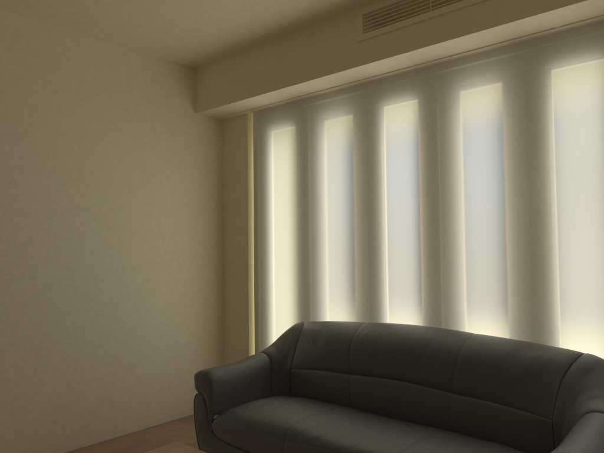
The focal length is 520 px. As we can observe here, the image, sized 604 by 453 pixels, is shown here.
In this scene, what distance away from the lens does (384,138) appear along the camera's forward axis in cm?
364

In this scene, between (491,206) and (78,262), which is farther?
(78,262)

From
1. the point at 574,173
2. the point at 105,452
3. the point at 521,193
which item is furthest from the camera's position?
the point at 105,452

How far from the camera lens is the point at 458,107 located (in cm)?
328

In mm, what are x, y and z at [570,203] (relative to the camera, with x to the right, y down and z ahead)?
(1458, -123, 2838)

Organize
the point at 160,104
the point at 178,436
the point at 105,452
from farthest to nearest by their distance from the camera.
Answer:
1. the point at 160,104
2. the point at 178,436
3. the point at 105,452

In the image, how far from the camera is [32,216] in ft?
11.6

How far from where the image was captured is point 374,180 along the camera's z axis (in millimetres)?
3681

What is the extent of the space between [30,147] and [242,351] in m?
2.33

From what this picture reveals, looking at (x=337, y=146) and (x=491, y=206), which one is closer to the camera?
(x=491, y=206)

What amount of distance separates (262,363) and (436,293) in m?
1.26

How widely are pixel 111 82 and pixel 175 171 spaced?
861mm

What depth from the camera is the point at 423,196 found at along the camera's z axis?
11.2 feet

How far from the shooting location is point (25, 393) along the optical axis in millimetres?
3473

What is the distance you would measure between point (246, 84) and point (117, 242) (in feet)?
5.23

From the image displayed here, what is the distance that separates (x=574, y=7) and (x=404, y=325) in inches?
77.1

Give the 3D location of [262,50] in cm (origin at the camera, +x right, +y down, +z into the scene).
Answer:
(-31, -137, 406)

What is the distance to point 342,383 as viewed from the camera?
3266 mm

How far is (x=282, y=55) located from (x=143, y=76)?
118 centimetres

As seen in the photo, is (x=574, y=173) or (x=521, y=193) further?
(x=521, y=193)

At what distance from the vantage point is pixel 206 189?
184 inches

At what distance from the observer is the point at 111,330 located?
155 inches

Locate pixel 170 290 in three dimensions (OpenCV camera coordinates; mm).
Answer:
(-1091, 532, 4350)
